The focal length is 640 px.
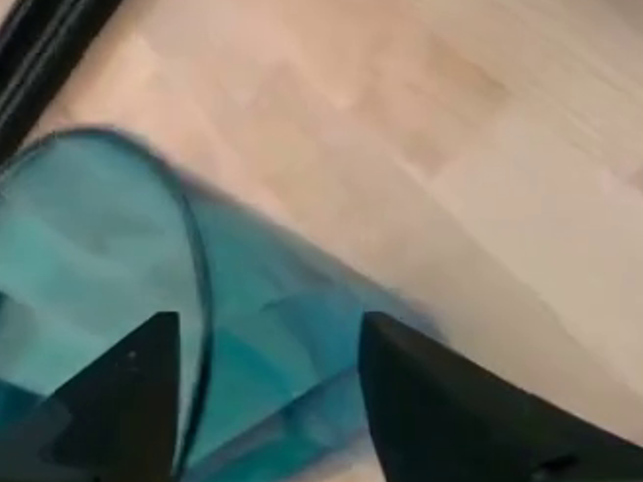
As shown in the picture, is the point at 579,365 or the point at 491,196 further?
the point at 491,196

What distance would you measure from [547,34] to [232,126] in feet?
0.452

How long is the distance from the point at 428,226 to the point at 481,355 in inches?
1.98

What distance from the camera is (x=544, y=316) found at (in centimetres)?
22.1

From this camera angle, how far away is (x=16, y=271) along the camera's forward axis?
5.09 inches

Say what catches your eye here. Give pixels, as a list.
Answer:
- cup (98, 330)

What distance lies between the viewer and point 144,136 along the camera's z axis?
0.329 metres

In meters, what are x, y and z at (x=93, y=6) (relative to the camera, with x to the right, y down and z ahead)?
(-0.132, -0.136, 0.351)

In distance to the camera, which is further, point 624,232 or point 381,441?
point 624,232

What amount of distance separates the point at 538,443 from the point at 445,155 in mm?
190

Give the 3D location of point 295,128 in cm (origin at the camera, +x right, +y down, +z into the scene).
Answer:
(-1.3, -5.0, 28.3)

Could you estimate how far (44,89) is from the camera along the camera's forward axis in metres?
0.368

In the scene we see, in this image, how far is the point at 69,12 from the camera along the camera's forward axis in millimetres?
354

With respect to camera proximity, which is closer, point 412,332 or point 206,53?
point 412,332

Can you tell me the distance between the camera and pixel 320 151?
0.899ft

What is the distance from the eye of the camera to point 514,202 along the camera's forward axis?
0.762ft

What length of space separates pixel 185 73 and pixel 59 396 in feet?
0.903

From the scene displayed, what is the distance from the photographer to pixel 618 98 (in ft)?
0.734
